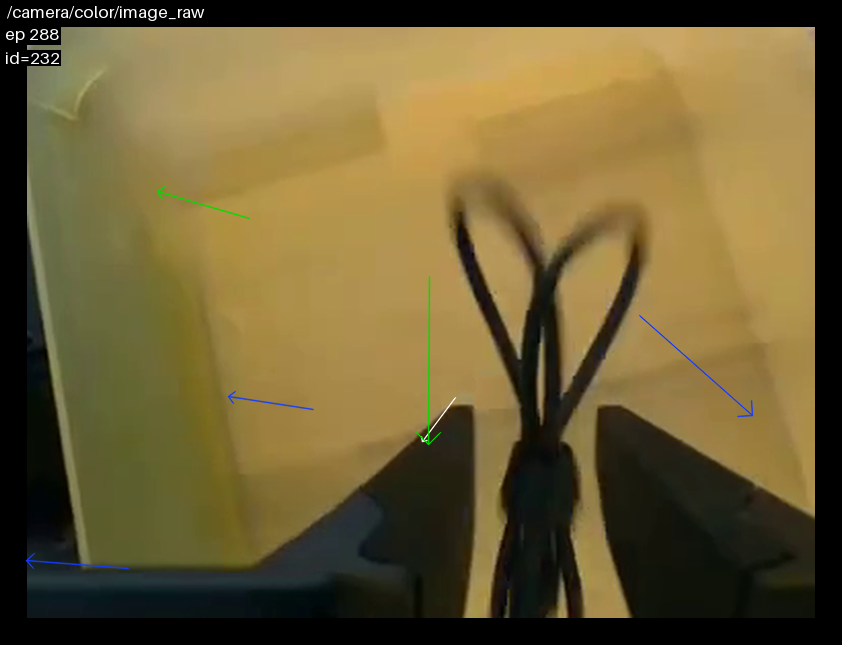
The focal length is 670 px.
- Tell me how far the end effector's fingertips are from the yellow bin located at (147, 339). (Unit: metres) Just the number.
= 0.139
